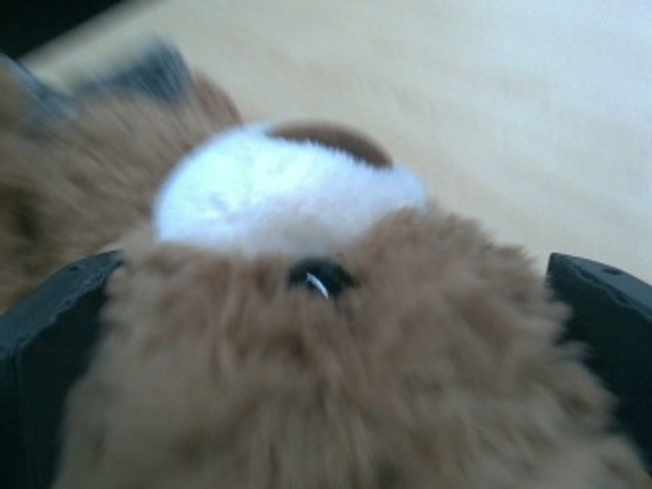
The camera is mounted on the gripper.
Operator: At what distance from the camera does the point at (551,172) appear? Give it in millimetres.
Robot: 255 mm
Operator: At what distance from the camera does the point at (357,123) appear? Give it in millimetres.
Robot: 308 mm
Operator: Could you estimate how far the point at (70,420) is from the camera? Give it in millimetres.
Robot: 65 mm
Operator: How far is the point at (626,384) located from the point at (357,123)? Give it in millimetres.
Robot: 258 mm
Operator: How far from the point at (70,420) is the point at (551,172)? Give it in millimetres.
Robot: 260 mm
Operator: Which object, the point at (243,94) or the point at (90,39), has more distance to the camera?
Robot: The point at (90,39)
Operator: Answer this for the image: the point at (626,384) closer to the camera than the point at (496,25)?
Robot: Yep
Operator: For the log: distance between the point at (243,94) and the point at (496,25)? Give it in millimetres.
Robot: 208 mm
